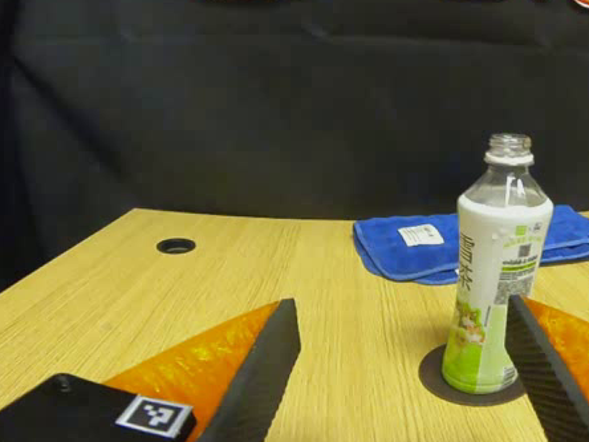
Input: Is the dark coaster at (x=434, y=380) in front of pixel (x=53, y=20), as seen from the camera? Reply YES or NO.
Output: YES
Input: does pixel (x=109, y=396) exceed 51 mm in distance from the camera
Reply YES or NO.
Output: YES
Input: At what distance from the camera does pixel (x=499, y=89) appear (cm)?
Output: 52.2 cm
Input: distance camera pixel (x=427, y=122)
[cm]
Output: 56.6 cm
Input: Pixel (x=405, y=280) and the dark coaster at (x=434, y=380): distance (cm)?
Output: 18.4 cm
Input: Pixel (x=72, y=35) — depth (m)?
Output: 0.600 m
